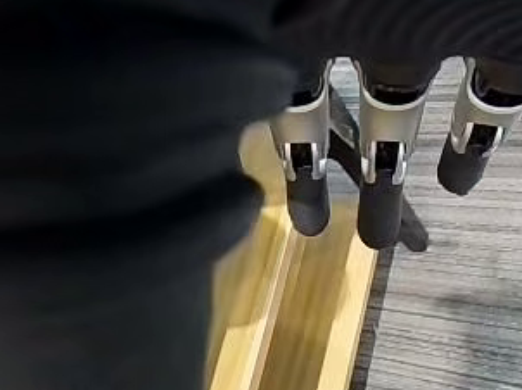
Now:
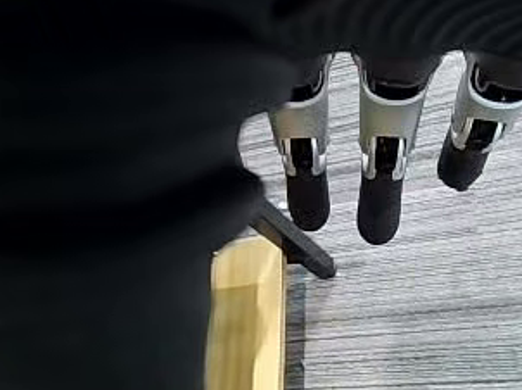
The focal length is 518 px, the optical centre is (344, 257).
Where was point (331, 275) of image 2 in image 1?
[421, 249]
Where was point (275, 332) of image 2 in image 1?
[359, 294]
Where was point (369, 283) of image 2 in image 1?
[459, 266]
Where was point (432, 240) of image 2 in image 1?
out of view
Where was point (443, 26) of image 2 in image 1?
on the gripper
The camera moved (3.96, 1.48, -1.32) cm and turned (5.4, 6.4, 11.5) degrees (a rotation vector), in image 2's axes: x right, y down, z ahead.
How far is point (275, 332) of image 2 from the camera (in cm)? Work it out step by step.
Same point in image 1: (359, 294)
Lens distortion: small
Without the rotation = (359, 294) rotated by (-5.4, -6.4, -11.5) degrees = (313, 345)
Parallax in x = 313 - 275 = 38 px
Pixels from centre = 313 - 344 = -31 px
Depth = (focal length * move right - pixels from centre * move ahead) / parallax = (518 * 3.96 - (-31) * (-1.32)) / 38 = (2051.28 - 40.92) / 38 = 2010.36 / 38 = 52.9 cm
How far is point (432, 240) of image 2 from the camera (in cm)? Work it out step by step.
Same point in image 1: out of view, so can't triangulate
Depth ≈ 60.2 cm
